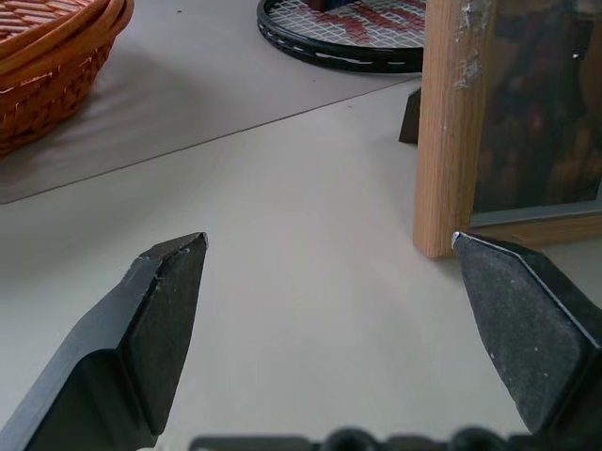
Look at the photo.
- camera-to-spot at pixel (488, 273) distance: 86 millimetres
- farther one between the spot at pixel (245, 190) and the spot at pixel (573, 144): the spot at pixel (245, 190)
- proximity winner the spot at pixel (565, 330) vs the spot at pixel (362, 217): the spot at pixel (565, 330)
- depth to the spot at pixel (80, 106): 273 millimetres
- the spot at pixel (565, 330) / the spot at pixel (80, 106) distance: 315 millimetres
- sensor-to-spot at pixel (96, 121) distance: 261 millimetres
